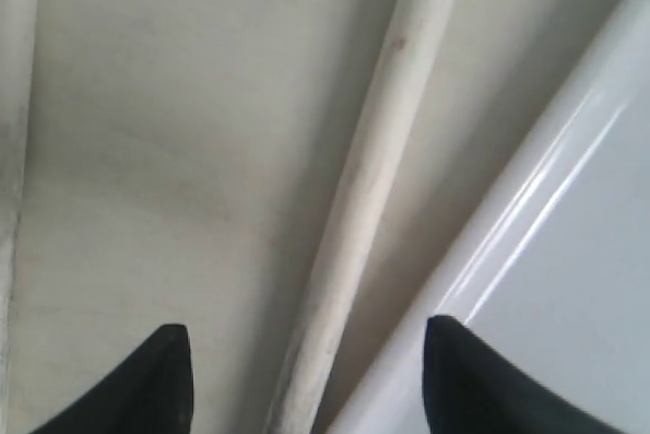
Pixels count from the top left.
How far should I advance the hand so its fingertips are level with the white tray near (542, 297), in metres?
0.038 m in the pointing direction.
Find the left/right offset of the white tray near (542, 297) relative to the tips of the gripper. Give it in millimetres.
Estimate: 70 mm to the right.
